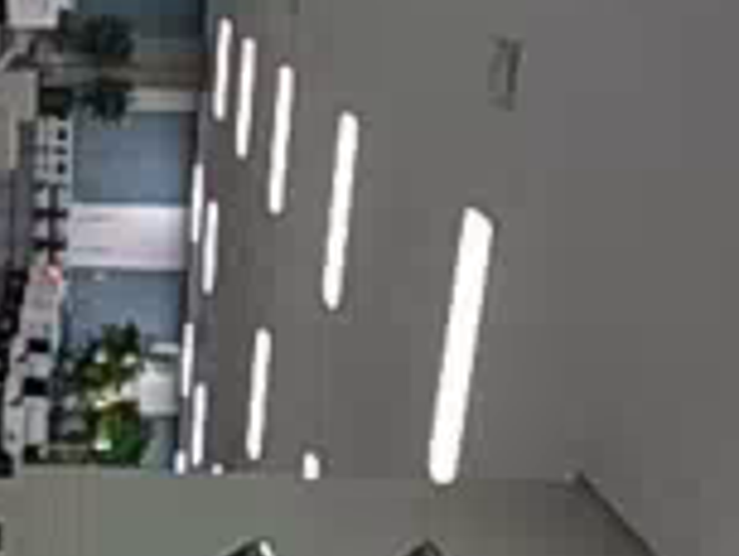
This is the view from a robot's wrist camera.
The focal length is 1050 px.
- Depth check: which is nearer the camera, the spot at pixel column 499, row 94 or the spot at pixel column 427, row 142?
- The spot at pixel column 499, row 94.
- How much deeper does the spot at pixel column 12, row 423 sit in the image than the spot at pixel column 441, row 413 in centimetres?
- Roughly 454 centimeters.
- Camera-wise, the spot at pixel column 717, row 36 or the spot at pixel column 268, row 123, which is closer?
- The spot at pixel column 717, row 36.
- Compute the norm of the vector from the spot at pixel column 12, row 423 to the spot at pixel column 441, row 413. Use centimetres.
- Roughly 584 centimeters.
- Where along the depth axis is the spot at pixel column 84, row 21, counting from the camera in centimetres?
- Roughly 1236 centimeters.
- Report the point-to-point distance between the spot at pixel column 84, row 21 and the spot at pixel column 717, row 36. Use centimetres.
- Roughly 1063 centimeters.
